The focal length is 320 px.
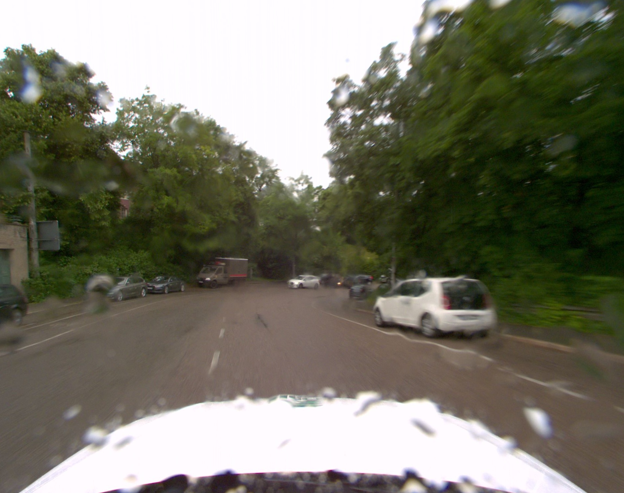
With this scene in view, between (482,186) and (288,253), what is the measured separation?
33.9 meters

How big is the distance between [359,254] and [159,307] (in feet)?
143

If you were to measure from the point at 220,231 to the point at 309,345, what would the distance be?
89.4 ft

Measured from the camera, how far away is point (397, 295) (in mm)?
9188

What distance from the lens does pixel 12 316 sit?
9637 mm

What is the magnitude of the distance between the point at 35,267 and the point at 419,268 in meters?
20.6

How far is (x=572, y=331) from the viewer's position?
7573 mm

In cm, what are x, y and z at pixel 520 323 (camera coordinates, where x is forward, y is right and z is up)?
(915, 567, -210)

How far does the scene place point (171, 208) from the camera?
30449 millimetres

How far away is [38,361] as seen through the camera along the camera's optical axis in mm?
5798

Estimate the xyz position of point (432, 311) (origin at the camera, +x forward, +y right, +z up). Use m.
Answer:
(7.64, 2.77, -1.51)

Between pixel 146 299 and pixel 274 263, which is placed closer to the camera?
pixel 146 299

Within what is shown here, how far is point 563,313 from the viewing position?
8.44 metres

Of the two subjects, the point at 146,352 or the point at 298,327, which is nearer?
the point at 146,352

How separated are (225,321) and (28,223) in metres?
15.2

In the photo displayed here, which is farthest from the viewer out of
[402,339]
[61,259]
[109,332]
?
[61,259]

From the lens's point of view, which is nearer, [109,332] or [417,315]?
[417,315]

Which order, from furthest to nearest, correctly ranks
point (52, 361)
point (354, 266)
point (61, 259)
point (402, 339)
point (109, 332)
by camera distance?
point (354, 266) → point (61, 259) → point (109, 332) → point (402, 339) → point (52, 361)

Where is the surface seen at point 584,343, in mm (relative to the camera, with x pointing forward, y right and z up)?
(6417, 5147, -1844)

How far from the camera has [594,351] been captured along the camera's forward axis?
5.89 m

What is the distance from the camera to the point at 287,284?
3918 centimetres

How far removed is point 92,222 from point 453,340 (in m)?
24.7

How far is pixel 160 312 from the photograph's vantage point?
525 inches
